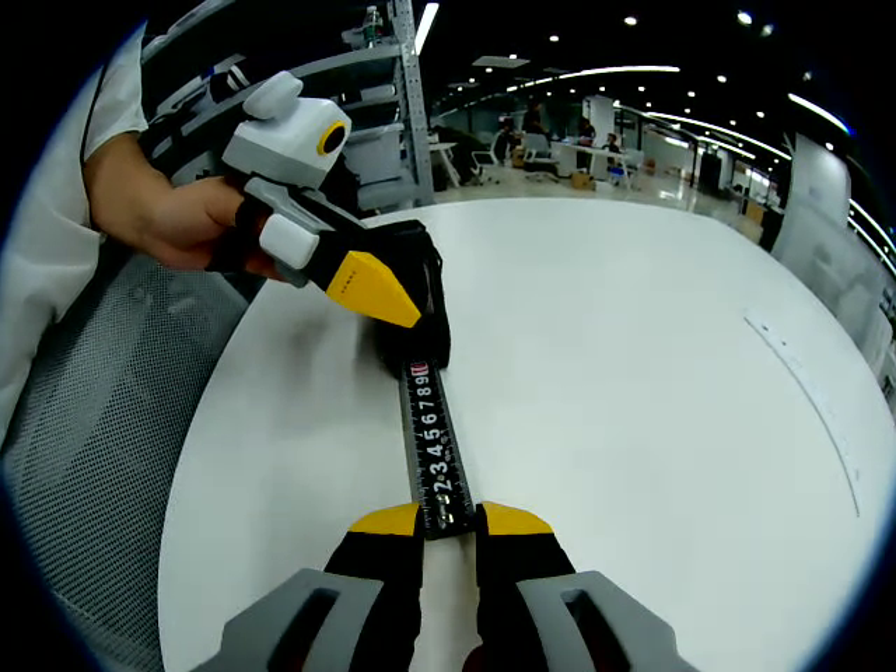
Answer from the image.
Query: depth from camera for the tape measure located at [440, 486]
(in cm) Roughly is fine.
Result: 12cm.
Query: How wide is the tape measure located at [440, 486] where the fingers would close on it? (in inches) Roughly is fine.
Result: 1in.
